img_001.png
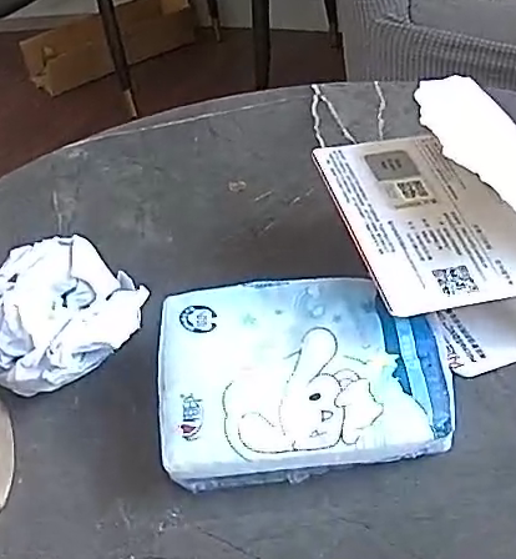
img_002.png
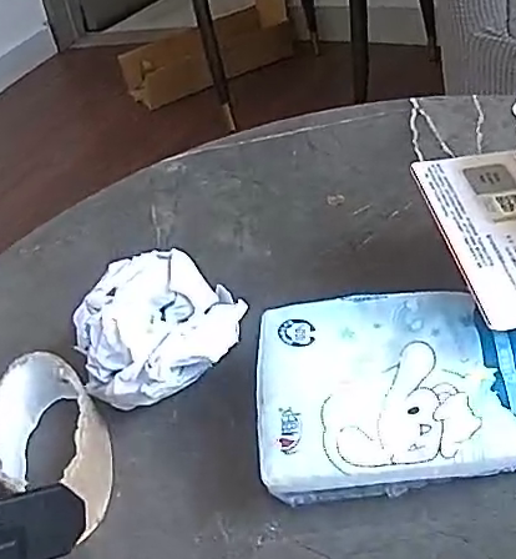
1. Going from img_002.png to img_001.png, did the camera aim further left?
no
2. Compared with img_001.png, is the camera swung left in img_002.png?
yes
